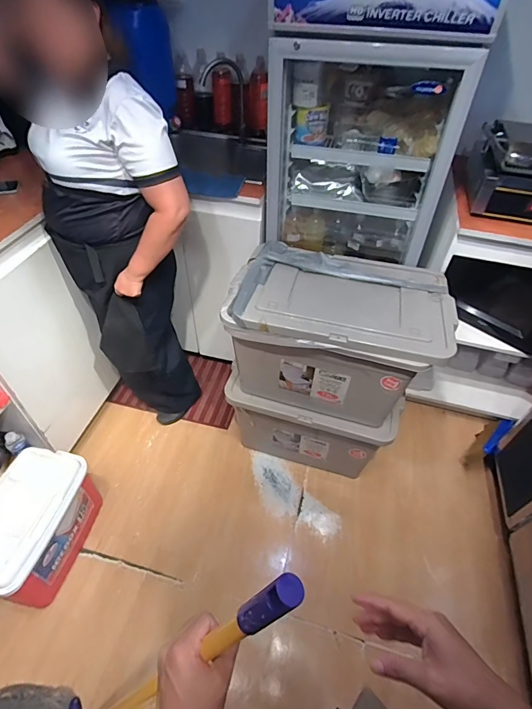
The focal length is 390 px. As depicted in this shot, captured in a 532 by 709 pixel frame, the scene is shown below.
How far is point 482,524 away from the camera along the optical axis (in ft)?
4.95

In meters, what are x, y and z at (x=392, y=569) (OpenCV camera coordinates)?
(0.469, 0.797, 1.429)

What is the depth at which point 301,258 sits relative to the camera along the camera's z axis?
1307 millimetres

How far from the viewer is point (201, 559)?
1.35m

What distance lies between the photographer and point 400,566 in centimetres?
144.3

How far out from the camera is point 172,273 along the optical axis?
1.33 meters

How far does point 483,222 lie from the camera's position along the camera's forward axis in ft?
3.87

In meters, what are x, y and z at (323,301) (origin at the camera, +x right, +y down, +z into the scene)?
(0.175, -0.161, 1.182)

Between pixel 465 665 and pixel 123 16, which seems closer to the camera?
pixel 465 665

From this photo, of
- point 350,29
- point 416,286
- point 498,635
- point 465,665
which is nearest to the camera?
point 465,665

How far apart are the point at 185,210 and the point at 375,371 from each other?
67.7 cm

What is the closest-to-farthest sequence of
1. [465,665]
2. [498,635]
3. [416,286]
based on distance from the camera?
[465,665]
[416,286]
[498,635]

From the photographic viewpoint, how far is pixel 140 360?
52.13 inches

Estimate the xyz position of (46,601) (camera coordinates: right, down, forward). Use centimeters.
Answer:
(-70.6, 79.4, 124.3)

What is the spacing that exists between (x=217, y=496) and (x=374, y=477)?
641 mm

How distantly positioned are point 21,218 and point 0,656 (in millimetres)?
1292

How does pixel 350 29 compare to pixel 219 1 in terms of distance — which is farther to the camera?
pixel 219 1

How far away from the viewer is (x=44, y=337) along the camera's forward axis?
1249 millimetres

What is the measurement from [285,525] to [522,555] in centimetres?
97.9

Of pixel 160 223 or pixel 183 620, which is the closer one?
pixel 160 223

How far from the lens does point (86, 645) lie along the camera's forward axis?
118.4 cm

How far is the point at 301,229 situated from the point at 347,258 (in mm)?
232

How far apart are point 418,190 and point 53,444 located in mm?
1540
